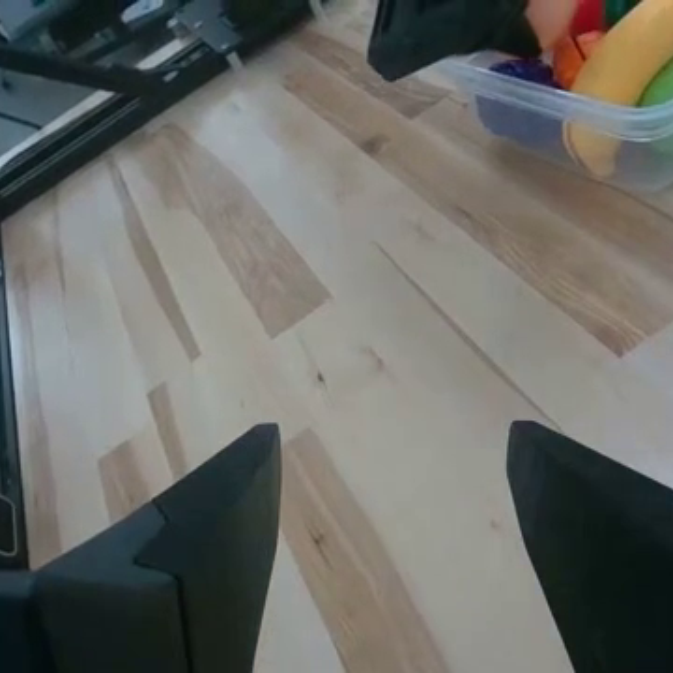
**Question:** Is the banana at (655, 30) rightward of where the gripper currently is? Write 1 for yes and 0 for no.
**Answer:** 1

**Question:** Going by the picture from the wrist, should the gripper shift up or shift down to point at the banana at (655, 30)?
**Answer:** Nudge it up.

**Question:** Along the approach direction, how far is the banana at (655, 30) past the fingertips?
**Answer:** Looks like 242 mm.

